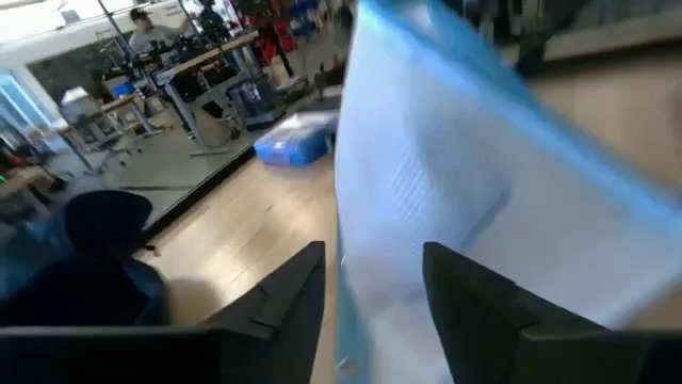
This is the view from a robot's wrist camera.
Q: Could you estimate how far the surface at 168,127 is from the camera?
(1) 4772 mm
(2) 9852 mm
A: 1
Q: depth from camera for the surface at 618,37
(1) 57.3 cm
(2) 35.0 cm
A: 1
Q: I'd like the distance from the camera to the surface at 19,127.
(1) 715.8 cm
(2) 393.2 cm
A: 2
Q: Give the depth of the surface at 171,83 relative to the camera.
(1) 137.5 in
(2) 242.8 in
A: 1
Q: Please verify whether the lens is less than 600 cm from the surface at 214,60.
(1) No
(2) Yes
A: 2
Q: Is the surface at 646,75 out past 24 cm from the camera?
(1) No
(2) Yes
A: 2
